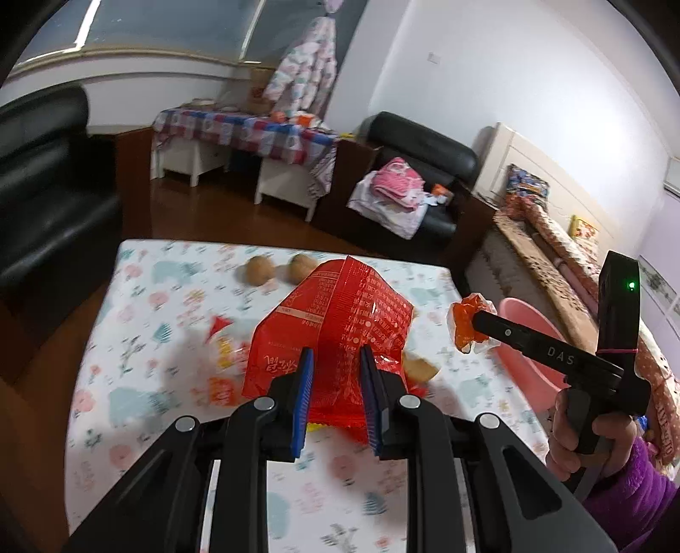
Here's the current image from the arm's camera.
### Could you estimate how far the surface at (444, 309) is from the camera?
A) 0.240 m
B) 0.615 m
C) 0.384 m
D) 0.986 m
C

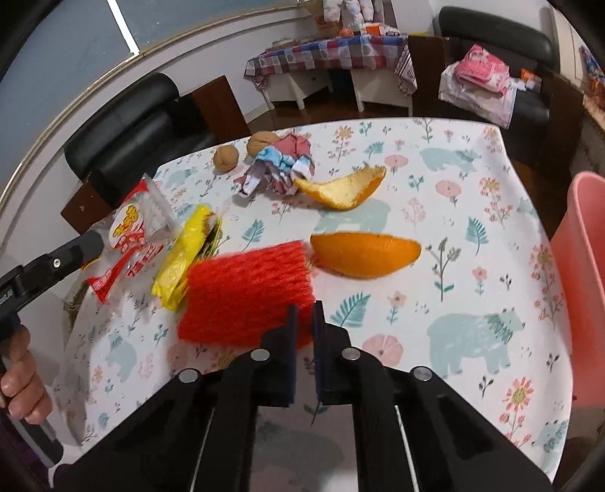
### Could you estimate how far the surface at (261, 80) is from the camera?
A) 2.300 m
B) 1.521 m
B

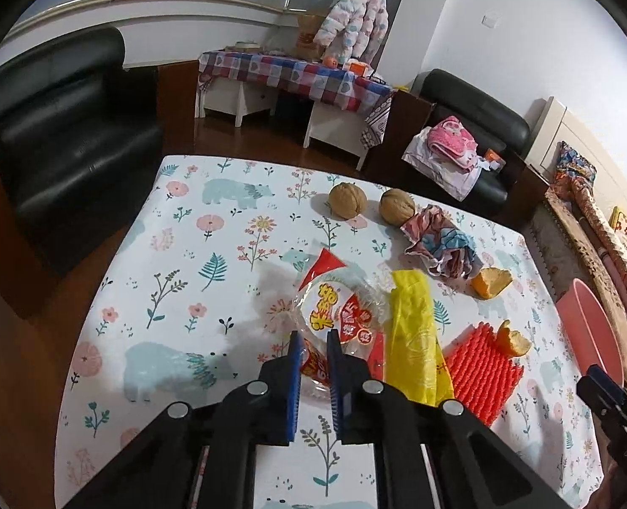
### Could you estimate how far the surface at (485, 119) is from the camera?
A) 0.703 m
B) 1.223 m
B

